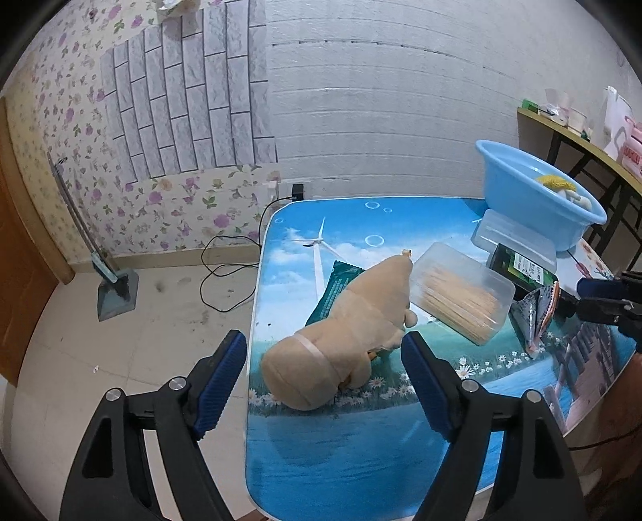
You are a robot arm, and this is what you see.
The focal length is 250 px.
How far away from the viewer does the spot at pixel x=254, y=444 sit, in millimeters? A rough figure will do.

Approx. 121mm

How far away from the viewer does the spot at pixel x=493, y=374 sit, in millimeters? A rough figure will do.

Approx. 141mm

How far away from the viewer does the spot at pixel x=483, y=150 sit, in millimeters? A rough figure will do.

Approx. 252mm

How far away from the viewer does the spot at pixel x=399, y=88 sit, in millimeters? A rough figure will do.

Approx. 564mm

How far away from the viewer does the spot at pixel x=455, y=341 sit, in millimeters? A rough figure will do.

Approx. 167mm

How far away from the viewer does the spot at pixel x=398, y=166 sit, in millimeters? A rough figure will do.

Approx. 754mm

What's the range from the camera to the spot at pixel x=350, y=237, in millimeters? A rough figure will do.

Approx. 268mm

